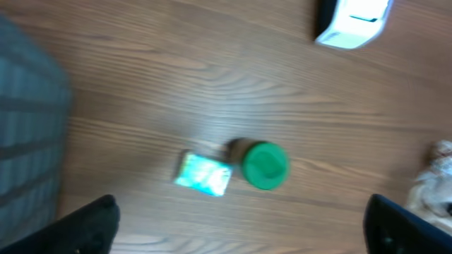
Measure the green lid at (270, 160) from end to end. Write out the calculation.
Actual span ≈ 6.4 cm
Endpoints: (249, 182), (283, 148)
Span in the image = √((283 − 249)² + (182 − 148)²) = 48 px
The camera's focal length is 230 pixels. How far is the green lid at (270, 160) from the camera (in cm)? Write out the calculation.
Distance from the camera = focal length × actual span ÷ span in the image = 230 × 6.4 ÷ 48 = 30.7 cm
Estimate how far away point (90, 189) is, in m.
0.332
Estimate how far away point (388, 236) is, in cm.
8.2
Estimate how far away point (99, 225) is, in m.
0.087
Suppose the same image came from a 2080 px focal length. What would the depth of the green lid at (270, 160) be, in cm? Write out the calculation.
Distance from the camera = focal length × actual span ÷ span in the image = 2080 × 6.4 ÷ 48 = 277.3 cm
